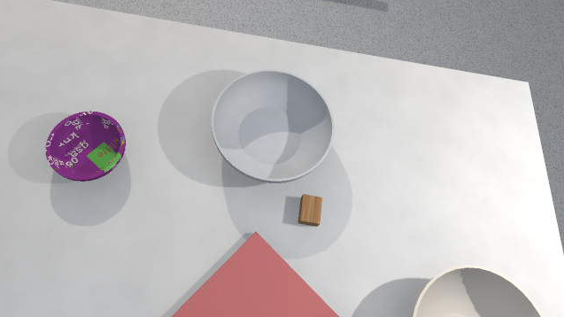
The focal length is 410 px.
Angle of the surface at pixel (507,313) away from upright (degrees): 38
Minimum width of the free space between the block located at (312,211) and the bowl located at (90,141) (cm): 21
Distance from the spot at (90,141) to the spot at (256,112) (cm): 20
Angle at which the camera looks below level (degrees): 67
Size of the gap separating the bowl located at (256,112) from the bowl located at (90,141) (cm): 10
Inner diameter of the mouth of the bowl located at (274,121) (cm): 14
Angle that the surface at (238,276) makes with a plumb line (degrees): 90
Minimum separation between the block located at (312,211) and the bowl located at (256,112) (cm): 2
